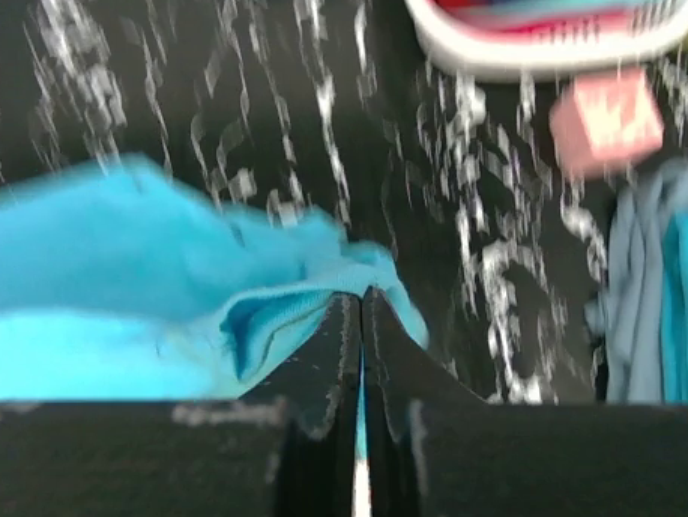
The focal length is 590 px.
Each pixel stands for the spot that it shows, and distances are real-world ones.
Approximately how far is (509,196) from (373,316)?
15.85 inches

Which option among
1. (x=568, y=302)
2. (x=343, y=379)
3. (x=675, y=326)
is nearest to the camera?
(x=343, y=379)

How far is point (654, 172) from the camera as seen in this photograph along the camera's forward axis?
0.502m

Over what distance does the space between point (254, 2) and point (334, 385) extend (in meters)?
0.497

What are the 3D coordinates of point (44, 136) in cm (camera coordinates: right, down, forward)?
(-24.8, -10.2, 48.9)

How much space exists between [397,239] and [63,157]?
0.929 ft

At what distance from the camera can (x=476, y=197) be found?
494mm

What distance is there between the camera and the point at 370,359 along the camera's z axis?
0.323 feet

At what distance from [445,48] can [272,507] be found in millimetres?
444

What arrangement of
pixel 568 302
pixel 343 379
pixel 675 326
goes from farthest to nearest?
pixel 568 302 > pixel 675 326 > pixel 343 379

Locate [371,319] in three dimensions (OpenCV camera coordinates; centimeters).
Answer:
(0.6, 1.2, 11.9)

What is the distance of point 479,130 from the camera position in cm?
50.3

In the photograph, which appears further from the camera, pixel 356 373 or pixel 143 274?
pixel 143 274

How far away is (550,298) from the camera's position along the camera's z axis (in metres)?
0.485

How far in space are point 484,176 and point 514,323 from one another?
0.126 meters

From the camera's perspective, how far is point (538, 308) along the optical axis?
48.3 cm

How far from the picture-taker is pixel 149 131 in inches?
19.40

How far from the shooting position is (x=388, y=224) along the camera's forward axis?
0.489 meters

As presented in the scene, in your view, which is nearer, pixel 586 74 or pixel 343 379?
pixel 343 379

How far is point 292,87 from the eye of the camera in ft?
1.648

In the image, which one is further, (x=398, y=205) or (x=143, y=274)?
(x=398, y=205)

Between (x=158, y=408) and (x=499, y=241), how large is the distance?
18.76 inches

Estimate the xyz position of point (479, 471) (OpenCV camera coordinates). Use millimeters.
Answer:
(7, 11, 32)
